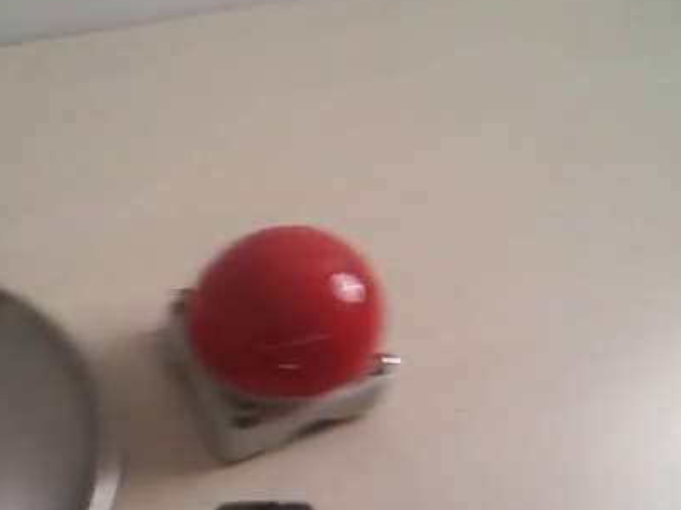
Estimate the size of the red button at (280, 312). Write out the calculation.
Real size ≈ 8.5 cm
Edge pixels: (186, 312), (382, 312)
Apparent size = 382 - 186 = 196 px
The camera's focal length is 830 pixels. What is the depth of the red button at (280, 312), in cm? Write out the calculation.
Depth = focal length * real size / apparent size = 830 * 8.5 / 196 = 36.0 cm
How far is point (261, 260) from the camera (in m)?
0.343
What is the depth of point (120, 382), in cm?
38.0
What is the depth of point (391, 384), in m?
0.407
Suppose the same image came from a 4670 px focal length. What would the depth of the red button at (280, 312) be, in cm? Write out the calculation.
Depth = focal length * real size / apparent size = 4670 * 8.5 / 196 = 202.5 cm
